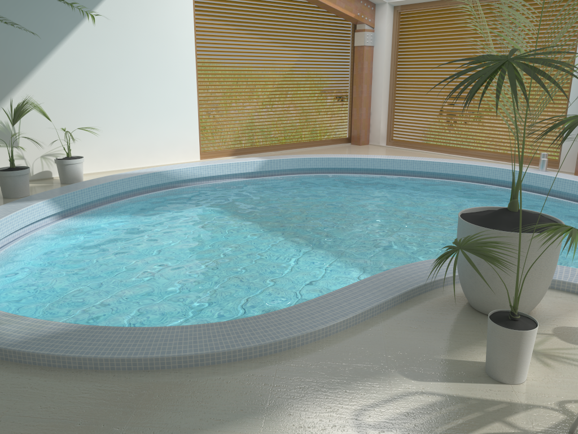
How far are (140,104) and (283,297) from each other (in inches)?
216

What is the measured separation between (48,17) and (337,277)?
5.88 m

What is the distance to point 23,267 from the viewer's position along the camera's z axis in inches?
194

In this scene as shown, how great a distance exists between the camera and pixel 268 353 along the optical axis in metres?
2.92

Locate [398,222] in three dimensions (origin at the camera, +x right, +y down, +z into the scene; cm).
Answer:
(142, 7, 647)

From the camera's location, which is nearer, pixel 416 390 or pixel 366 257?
pixel 416 390

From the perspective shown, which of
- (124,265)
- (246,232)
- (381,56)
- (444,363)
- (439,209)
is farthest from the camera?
(381,56)

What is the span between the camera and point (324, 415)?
94.8 inches

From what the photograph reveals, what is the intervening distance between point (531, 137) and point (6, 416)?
30.5 ft

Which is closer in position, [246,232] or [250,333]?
[250,333]

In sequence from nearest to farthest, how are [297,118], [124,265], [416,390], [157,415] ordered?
[157,415], [416,390], [124,265], [297,118]

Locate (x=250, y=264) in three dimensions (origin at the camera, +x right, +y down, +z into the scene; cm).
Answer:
(-39, 48, 501)

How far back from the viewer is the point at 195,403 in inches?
98.0

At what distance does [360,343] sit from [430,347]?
42 centimetres

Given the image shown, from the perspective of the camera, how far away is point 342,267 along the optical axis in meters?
4.96

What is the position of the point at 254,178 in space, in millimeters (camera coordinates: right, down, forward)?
(-635, -708, 9162)

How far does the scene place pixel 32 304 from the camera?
163 inches

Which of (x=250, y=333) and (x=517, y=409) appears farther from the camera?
(x=250, y=333)

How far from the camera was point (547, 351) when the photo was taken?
2.97 m

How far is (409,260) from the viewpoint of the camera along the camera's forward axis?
16.8 ft

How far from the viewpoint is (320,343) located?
3.05 metres

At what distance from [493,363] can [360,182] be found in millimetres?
6323

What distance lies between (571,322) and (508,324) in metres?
1.02
